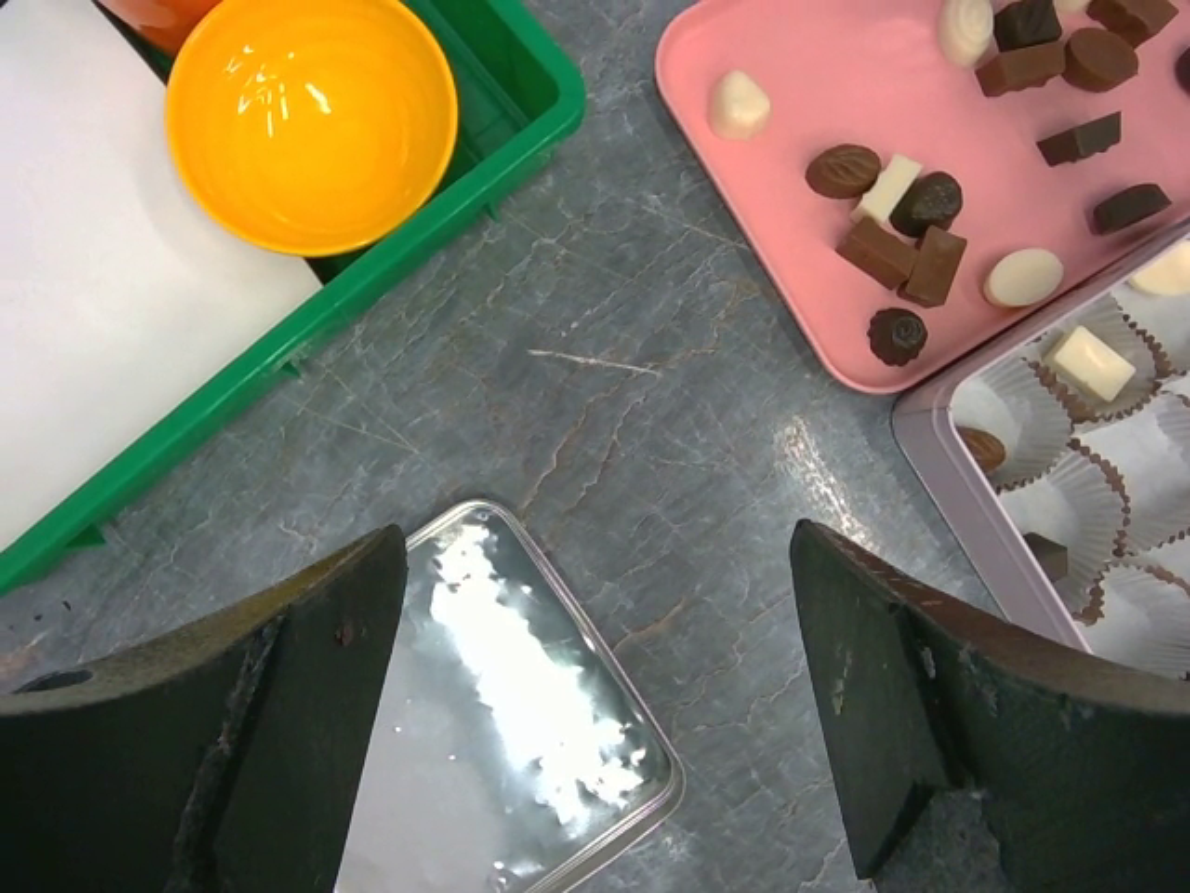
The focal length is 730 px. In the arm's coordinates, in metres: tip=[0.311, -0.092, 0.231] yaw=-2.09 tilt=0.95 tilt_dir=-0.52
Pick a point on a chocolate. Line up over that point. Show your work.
Chocolate: at (845, 172)
Spot straight below the gripper: (599, 514)
Offset right in the image ≈ 0.122 m
Offset up in the image ≈ 0.170 m
Image right, in the arm's axes = (cos(yaw), sin(yaw)) = (cos(-2.09), sin(-2.09)) = (-0.496, -0.868)
Image up, in the arm's axes = (-sin(yaw), cos(yaw)) = (0.868, -0.496)
Move = offset right * image right + offset up * image up = 0.122 * (-0.496, -0.868) + 0.170 * (0.868, -0.496) = (0.087, -0.190) m
Goal = tip + move = (0.311, -0.092) + (0.087, -0.190) = (0.398, -0.282) m
Distance to move = sqrt(0.087^2 + (-0.190)^2) = 0.209 m
Lined up to begin with (within 0.02 m)? 0.209 >= 0.02, so no
